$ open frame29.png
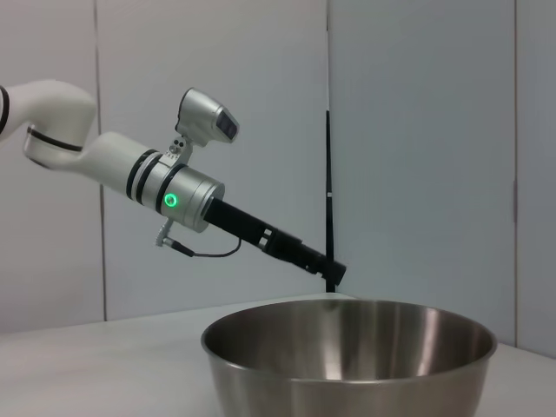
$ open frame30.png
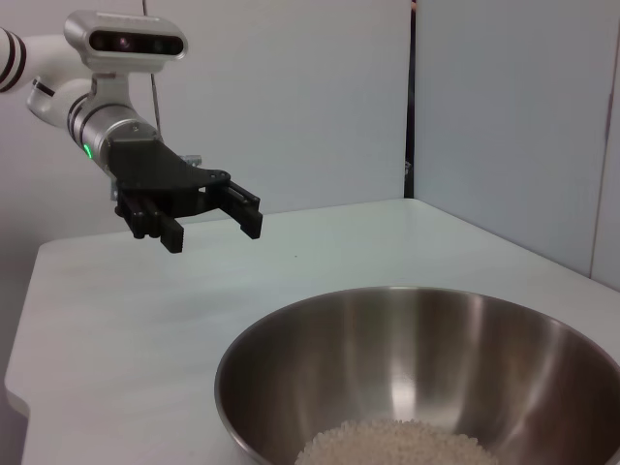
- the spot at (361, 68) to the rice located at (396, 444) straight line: 688 mm.
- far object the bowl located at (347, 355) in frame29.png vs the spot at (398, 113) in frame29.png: The spot at (398, 113) in frame29.png.
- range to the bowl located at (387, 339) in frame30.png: 426 mm.
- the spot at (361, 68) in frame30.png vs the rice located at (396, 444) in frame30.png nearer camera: The rice located at (396, 444) in frame30.png.
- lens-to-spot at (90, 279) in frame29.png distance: 810 mm.
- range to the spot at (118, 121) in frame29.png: 821 mm.
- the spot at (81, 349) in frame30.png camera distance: 536 mm.
